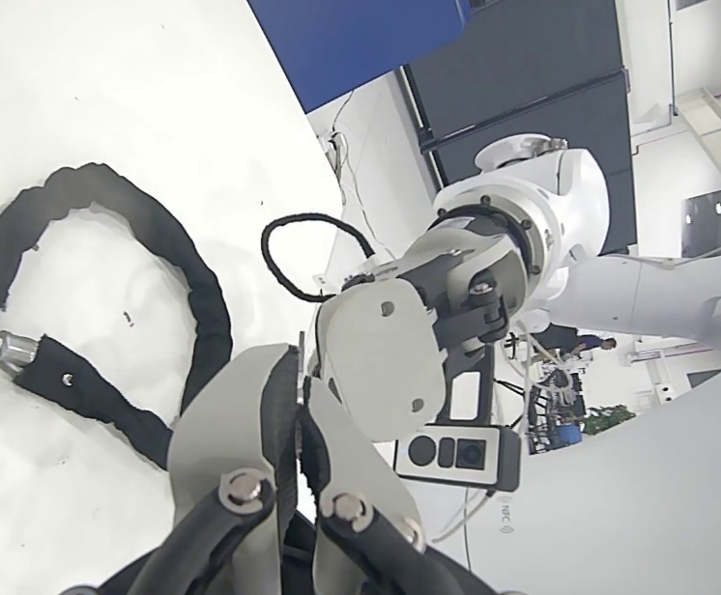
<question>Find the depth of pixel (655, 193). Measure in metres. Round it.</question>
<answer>The camera is 6.86 metres from pixel (655, 193).</answer>
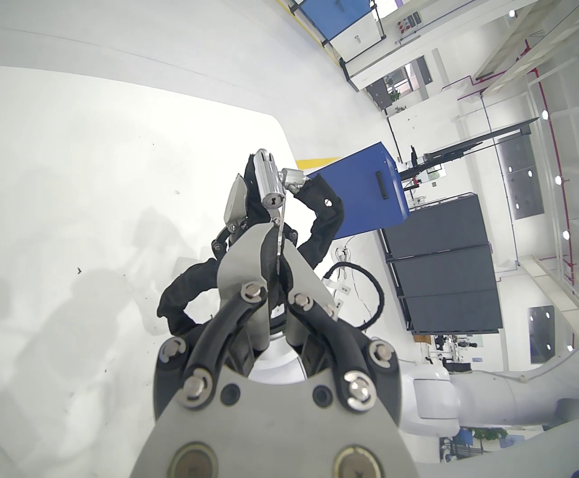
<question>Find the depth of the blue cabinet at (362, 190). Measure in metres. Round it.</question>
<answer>The camera is 1.09 metres from the blue cabinet at (362, 190).</answer>
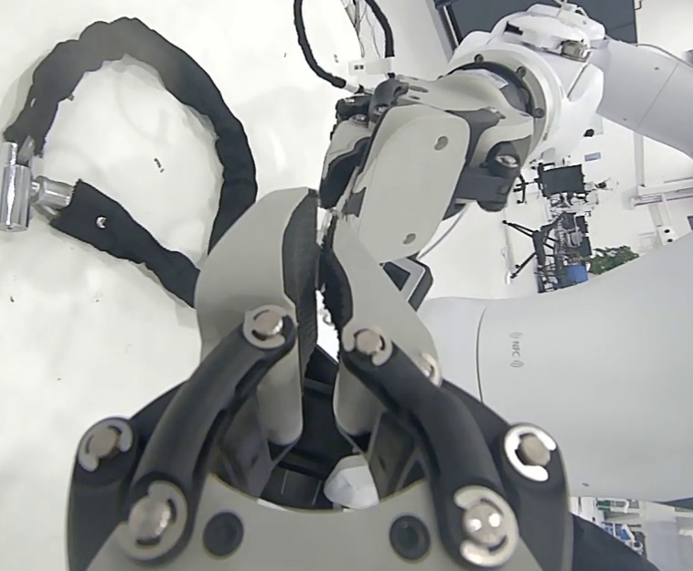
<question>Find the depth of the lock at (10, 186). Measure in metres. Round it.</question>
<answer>The camera is 0.22 metres from the lock at (10, 186).</answer>
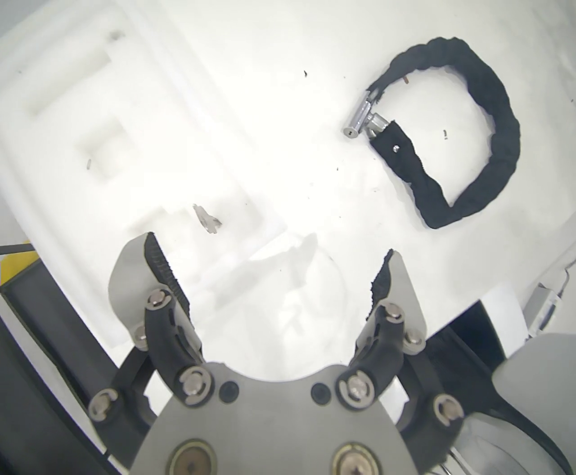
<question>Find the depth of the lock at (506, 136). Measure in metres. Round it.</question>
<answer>The camera is 0.24 metres from the lock at (506, 136).</answer>
